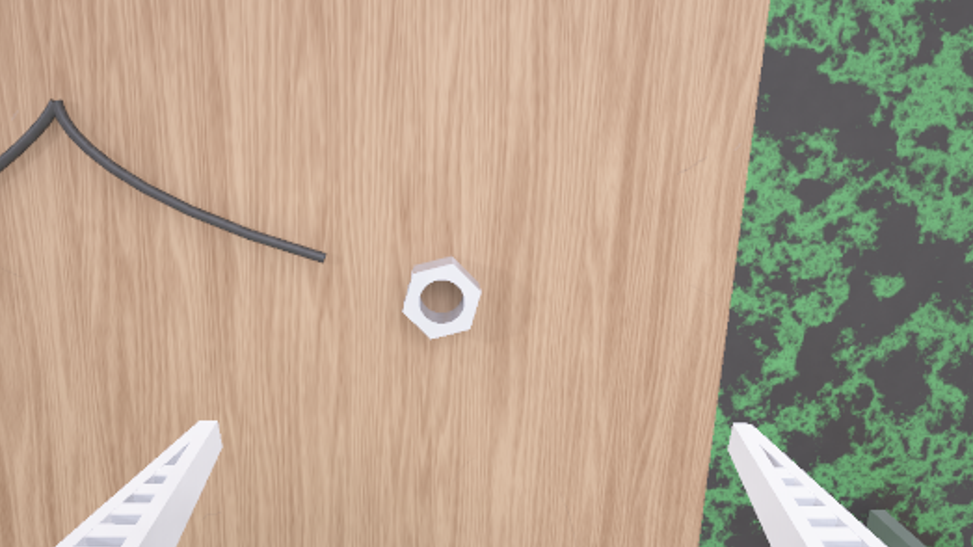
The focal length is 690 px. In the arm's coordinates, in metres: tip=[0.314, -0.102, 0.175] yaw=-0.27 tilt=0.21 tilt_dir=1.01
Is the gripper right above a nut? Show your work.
Nut: at (441, 319)
Where the gripper would land: (447, 221)
Error right in the picture ≈ -0.004 m
Error up in the picture ≈ -0.054 m
Picture right, in the arm's axes = (cos(yaw), sin(yaw)) = (cos(-0.27), sin(-0.27)) = (0.964, -0.267)
Picture up, in the arm's axes = (-sin(yaw), cos(yaw)) = (0.267, 0.964)
Move = error right × picture right + error up × picture up = -0.004 × (0.964, -0.267) + (-0.054) × (0.267, 0.964) = (-0.018, -0.051) m
Target = tip + move = (0.314, -0.102) + (-0.018, -0.051) = (0.296, -0.153) m
Length of the move = √((-0.018)² + (-0.051)²) = 0.054 m
Lined up (within 0.02 m)? 0.054 ≥ 0.02, so no
